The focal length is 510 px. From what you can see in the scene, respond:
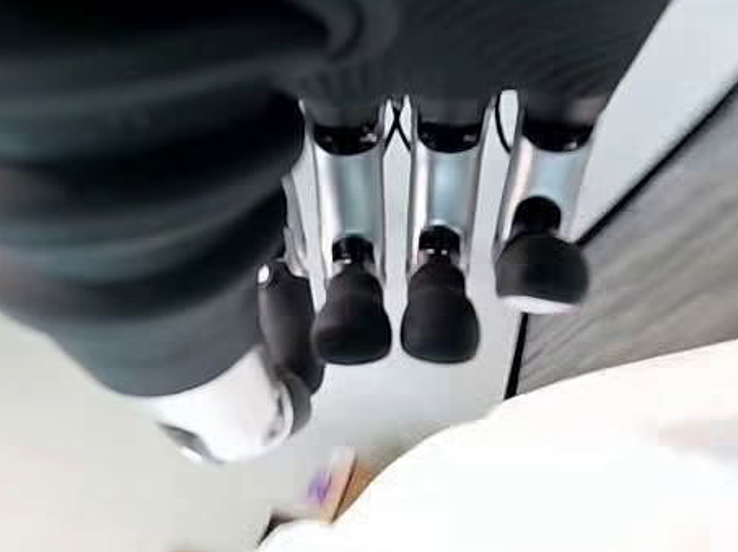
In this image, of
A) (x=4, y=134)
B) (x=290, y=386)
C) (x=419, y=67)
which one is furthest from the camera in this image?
(x=290, y=386)

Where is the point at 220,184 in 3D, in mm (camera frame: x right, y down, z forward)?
(-19, -12, 69)

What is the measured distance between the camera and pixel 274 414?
0.121m

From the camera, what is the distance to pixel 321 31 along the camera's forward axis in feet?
0.216

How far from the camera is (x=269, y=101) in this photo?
0.073 metres

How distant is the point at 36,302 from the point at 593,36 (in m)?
0.092

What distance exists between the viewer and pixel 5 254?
0.227ft

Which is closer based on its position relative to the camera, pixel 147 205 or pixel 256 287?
pixel 147 205

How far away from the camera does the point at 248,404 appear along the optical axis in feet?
0.369

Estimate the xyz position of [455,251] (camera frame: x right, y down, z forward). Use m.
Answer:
(0.025, -0.007, 0.153)

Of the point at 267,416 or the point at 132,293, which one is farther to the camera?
the point at 267,416

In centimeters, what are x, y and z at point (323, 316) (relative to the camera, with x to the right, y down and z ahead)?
(-1.3, 1.1, 14.2)

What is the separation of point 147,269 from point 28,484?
154.8cm

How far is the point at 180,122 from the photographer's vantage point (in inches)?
2.56

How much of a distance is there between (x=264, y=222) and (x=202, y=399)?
43 mm

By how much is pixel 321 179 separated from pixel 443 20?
6.8 cm

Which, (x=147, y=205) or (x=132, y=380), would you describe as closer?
(x=147, y=205)

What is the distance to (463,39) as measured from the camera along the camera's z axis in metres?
0.083

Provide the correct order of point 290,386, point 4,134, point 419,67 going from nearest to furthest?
1. point 4,134
2. point 419,67
3. point 290,386

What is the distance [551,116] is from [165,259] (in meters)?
0.083

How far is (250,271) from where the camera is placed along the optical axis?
3.45 inches

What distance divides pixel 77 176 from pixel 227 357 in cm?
4.5

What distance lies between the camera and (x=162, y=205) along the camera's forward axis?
6.6cm
